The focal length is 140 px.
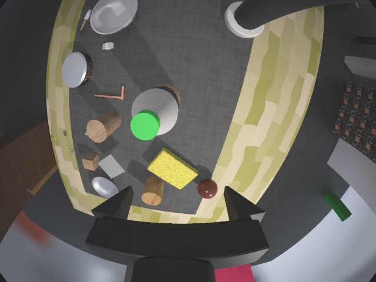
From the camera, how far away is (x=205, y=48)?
0.825 feet

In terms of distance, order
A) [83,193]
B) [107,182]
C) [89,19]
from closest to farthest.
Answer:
[89,19] < [107,182] < [83,193]

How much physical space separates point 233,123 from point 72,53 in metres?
0.41

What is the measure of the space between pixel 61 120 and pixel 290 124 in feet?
2.19

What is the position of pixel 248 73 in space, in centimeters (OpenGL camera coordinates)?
(13.5, 15.2, -27.6)

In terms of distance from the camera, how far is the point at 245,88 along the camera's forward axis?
0.29 metres

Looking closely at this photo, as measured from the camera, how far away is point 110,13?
0.19 meters

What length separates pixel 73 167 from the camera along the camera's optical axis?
372 millimetres

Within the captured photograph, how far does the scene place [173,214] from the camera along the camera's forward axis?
471 mm

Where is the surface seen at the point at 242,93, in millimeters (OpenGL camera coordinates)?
(124, 109, -296)

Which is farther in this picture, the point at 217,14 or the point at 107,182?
the point at 107,182

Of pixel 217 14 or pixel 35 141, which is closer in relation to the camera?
pixel 217 14

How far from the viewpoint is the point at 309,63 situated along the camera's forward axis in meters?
0.25

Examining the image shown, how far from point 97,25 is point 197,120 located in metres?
0.32

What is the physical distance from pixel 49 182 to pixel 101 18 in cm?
217.4

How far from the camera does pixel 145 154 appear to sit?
0.35 metres

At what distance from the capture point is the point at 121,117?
30.9cm
